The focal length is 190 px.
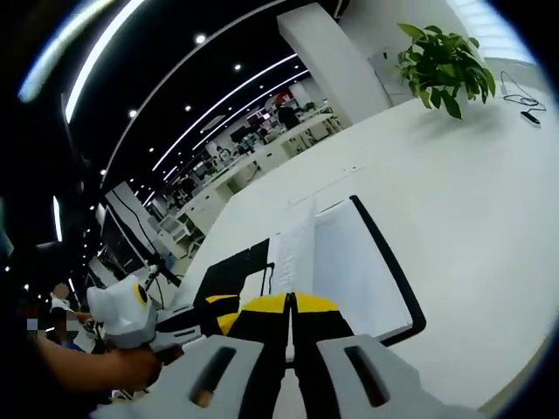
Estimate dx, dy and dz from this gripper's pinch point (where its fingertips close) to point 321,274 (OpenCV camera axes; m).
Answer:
(0.049, 0.030, 0.141)

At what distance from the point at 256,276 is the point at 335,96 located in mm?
2706

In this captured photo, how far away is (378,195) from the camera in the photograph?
1.137ft

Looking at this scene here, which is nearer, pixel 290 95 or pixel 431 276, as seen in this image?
pixel 431 276

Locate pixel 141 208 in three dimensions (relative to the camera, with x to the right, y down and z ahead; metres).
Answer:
(-3.874, -0.157, 3.812)

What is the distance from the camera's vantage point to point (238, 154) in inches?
220.14

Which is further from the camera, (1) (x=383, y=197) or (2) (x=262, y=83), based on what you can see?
(2) (x=262, y=83)

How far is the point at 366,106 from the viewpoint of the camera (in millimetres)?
2230

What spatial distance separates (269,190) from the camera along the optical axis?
0.802m

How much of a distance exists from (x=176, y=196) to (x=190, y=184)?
0.617 meters

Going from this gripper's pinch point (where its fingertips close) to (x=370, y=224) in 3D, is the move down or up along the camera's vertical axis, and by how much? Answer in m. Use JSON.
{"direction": "up", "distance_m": 0.043}

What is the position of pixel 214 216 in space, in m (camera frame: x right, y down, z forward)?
(-1.112, 0.031, 2.681)

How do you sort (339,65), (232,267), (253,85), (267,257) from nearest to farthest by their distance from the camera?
(267,257) → (232,267) → (339,65) → (253,85)

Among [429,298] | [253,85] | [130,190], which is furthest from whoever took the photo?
[253,85]

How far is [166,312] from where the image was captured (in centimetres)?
18.5

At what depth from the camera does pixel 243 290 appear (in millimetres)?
353

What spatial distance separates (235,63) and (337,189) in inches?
181.95

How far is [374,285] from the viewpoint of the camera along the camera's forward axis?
0.654 ft

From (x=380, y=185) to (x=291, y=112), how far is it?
4.504 metres

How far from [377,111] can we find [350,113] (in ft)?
1.575

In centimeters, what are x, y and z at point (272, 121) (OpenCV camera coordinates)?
(-41.7, -260.0, 472.6)

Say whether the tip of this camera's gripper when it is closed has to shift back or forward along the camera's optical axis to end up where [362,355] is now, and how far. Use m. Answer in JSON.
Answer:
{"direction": "back", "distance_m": 0.079}

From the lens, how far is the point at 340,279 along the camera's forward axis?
239 millimetres

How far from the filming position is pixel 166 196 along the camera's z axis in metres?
4.822

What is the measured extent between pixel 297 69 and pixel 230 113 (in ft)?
9.612

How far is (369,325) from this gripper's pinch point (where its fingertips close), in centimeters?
11.2
